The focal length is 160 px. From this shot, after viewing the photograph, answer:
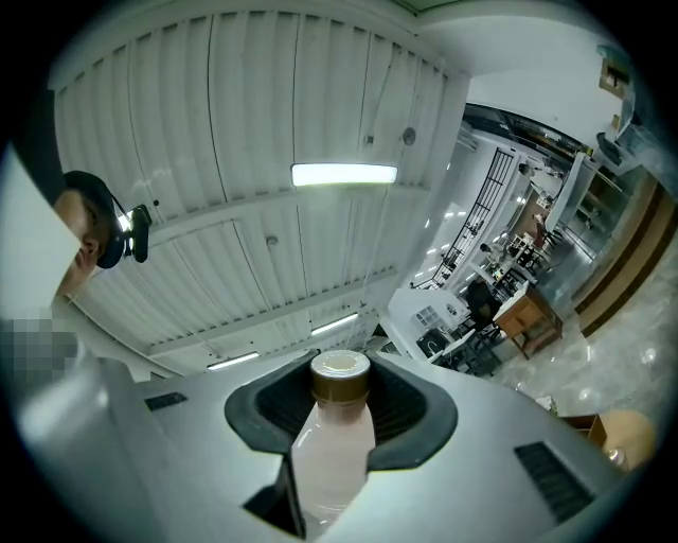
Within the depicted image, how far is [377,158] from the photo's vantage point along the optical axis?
1699 mm

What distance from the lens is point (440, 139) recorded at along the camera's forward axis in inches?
68.87

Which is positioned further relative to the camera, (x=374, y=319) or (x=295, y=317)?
(x=374, y=319)

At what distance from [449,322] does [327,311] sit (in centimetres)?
445.2

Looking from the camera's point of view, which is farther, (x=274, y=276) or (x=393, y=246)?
(x=393, y=246)

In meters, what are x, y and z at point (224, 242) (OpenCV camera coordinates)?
(-1.318, -0.344, 1.536)

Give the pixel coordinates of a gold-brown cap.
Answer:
(340, 377)

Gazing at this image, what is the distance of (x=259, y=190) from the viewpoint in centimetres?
138.4

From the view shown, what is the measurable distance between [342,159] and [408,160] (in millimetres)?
1050

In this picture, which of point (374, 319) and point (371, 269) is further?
point (374, 319)

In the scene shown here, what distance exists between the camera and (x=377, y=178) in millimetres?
1545

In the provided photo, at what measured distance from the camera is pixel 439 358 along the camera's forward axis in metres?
2.99

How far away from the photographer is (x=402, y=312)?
5.06 meters

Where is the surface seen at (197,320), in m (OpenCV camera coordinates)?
(-2.328, 0.770, 2.003)

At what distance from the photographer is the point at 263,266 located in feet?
6.63

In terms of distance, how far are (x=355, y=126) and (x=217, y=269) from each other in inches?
90.39

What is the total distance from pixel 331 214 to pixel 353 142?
89.6 centimetres

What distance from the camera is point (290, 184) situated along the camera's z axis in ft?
4.91
